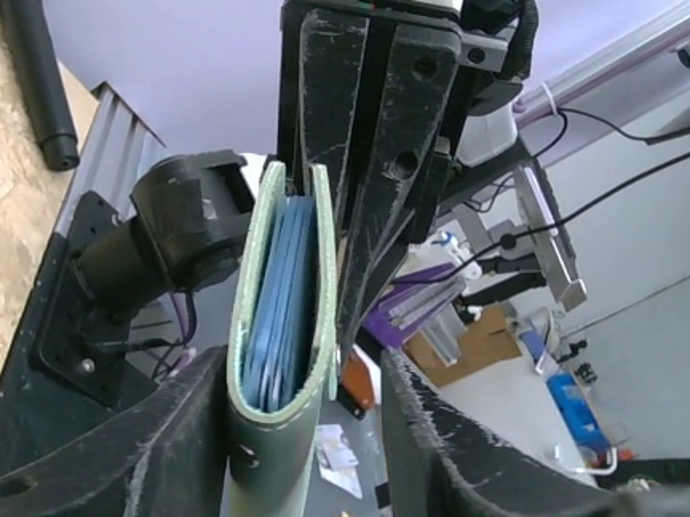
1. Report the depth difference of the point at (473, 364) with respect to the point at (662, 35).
2.386 m, approximately.
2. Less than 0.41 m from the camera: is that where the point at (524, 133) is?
No
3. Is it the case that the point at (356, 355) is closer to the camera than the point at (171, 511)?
No
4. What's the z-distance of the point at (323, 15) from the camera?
I'd say 0.202 m.
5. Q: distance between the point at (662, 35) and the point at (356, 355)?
They're about 0.546 m apart.
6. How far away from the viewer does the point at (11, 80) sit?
It's 0.533 m away.
